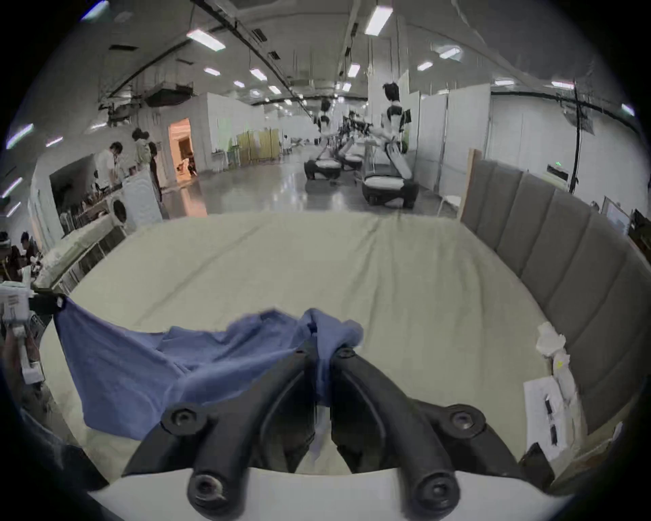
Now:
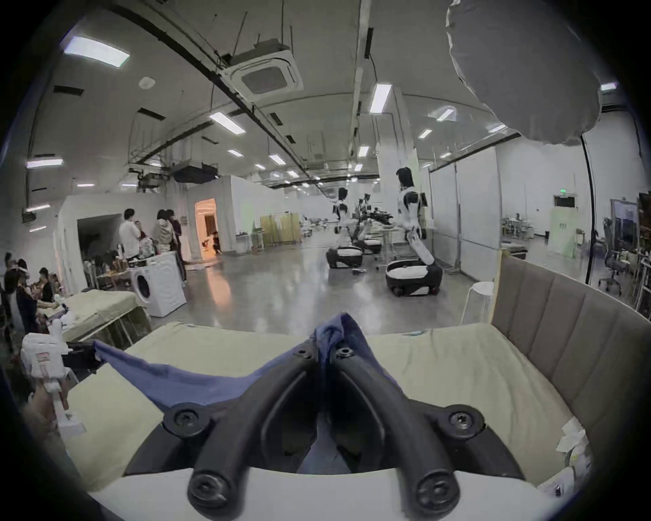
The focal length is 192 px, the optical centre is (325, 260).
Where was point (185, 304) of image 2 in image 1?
[161, 220]
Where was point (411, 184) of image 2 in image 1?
[397, 99]
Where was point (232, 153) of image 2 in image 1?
[209, 72]
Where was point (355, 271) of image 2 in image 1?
[332, 182]
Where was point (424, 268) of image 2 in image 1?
[401, 181]
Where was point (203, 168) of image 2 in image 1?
[177, 89]
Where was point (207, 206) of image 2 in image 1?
[181, 128]
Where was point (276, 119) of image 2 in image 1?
[261, 35]
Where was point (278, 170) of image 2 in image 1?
[258, 87]
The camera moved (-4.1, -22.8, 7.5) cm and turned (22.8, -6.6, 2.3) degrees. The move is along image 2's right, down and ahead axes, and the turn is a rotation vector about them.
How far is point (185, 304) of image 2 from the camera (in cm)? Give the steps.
Match in image 1: (161, 220)
Lens distortion: too large to triangulate
Estimated depth ≈ 252.4 cm
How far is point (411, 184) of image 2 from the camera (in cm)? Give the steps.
Match in image 1: (397, 99)
Lens distortion: too large to triangulate
Estimated depth ≈ 206.1 cm
